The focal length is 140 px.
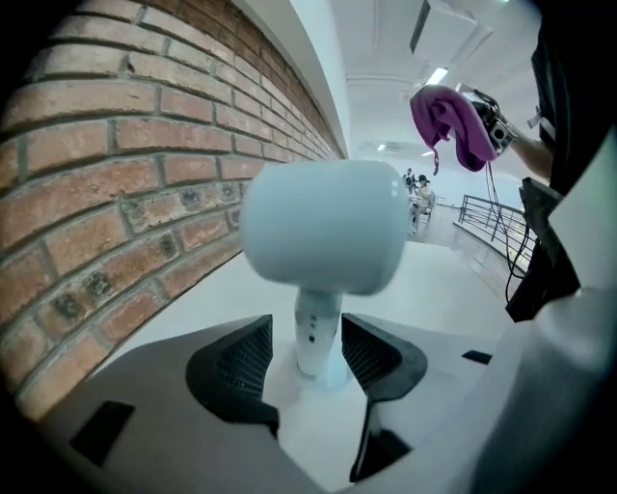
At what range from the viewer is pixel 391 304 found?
219 millimetres

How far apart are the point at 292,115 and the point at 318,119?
538 millimetres

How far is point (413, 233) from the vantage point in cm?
257.3

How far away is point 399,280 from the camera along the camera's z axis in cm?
27.2

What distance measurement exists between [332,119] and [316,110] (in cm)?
18.9

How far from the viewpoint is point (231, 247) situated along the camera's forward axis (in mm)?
326

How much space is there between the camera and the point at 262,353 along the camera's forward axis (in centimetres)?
7.7

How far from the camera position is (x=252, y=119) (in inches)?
12.28

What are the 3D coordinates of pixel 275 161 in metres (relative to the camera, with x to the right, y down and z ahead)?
(-0.108, -0.292, 0.461)

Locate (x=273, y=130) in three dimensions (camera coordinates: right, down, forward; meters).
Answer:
(-0.113, -0.392, 0.416)

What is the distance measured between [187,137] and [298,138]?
1.906 ft

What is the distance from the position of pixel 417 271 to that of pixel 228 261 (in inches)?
17.64

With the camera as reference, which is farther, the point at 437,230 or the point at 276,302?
the point at 437,230

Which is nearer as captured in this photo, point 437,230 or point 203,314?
point 203,314

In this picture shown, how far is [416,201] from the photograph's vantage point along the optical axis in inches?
89.95

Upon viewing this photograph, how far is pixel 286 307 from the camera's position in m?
0.226

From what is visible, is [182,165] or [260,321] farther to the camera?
[182,165]
